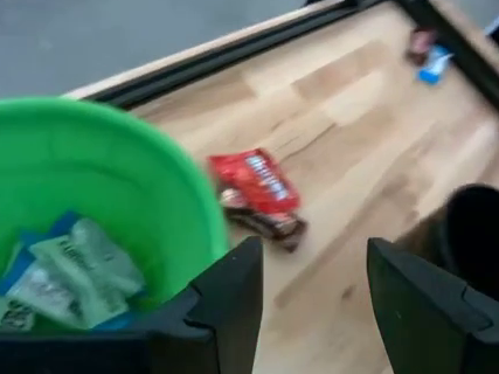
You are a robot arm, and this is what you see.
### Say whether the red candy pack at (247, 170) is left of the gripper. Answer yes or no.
yes

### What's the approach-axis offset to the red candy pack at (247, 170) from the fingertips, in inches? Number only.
10.5

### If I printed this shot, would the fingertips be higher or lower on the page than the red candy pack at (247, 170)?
lower

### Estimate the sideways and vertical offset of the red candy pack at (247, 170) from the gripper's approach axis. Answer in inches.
left: 1.8, down: 2.3

